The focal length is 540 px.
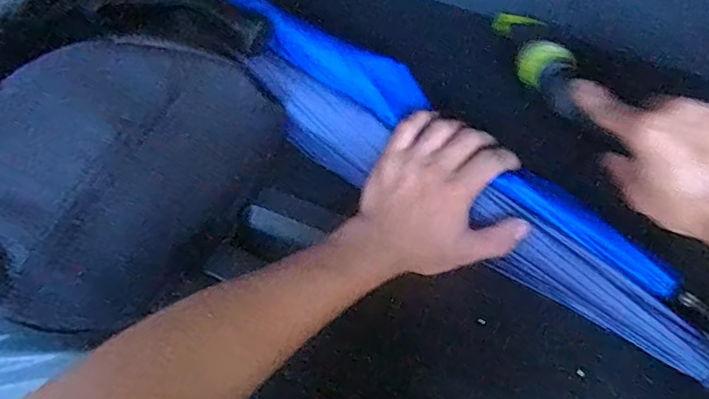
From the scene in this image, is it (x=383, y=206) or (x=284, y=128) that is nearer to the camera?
(x=383, y=206)

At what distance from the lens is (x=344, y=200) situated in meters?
0.54

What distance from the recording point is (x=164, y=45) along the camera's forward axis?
388mm

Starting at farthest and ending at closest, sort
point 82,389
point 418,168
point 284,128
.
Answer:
point 284,128 > point 418,168 > point 82,389

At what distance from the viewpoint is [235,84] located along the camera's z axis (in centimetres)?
43.3

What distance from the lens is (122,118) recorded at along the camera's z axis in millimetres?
390

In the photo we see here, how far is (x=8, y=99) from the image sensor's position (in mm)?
348

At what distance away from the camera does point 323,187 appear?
52.9 cm

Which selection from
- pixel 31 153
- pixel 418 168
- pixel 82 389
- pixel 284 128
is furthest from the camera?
pixel 284 128

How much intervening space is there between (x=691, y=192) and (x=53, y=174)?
0.40 meters

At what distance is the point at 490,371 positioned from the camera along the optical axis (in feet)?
1.44

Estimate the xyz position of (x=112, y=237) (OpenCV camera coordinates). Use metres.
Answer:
(-0.173, 0.026, 0.432)

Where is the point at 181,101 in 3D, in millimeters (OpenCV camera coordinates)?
(-122, -72, 411)

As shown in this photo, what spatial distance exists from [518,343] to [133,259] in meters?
0.31

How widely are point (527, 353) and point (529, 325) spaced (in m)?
0.02

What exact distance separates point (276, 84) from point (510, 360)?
12.02 inches

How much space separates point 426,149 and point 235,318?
18.6 centimetres

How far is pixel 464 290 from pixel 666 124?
21.4 cm

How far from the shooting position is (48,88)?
0.36 meters

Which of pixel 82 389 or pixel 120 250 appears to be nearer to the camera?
pixel 82 389

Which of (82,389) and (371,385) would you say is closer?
(82,389)

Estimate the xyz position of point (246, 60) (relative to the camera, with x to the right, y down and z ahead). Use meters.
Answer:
(-0.090, -0.119, 0.474)

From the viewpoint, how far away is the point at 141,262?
46.1 centimetres
